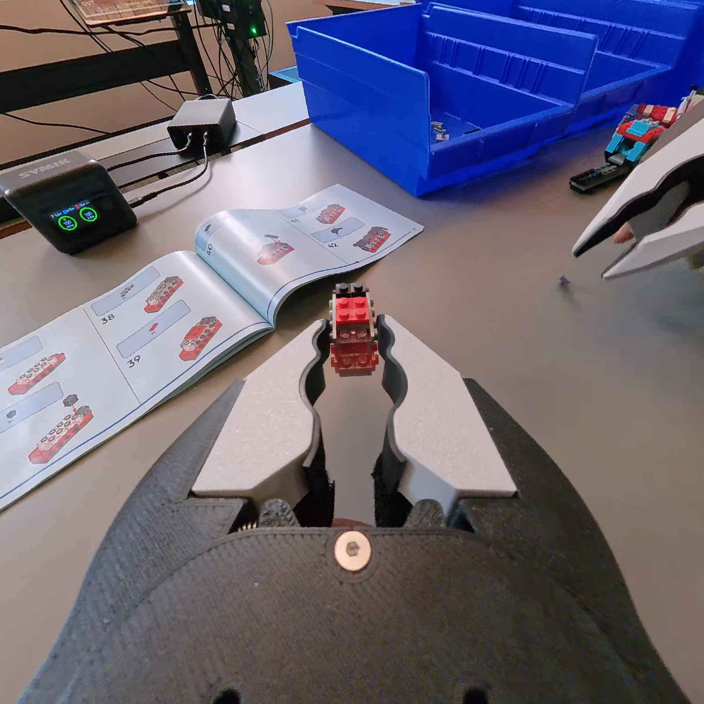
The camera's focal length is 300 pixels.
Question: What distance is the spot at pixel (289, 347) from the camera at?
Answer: It's 0.111 meters away.

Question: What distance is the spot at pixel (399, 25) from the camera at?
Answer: It's 0.422 meters away.

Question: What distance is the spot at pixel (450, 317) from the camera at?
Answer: It's 0.227 meters away.

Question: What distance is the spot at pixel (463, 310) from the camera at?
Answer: It's 0.230 meters away.

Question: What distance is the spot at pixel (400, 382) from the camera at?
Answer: It's 0.095 meters away.

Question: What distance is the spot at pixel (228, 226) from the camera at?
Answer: It's 0.255 meters away.

